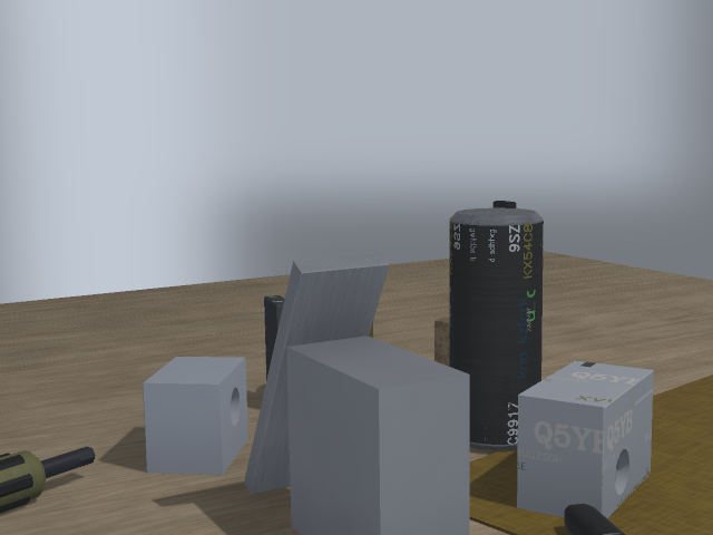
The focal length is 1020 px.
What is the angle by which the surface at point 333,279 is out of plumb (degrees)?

Approx. 29 degrees.

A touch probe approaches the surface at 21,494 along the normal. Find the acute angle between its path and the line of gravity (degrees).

Approx. 67 degrees.

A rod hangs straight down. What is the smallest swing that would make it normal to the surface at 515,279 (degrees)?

Approx. 90 degrees.

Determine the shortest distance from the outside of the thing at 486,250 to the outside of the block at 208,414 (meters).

Approx. 0.120 meters.

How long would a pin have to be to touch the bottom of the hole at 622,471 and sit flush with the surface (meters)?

Approx. 0.006 meters.

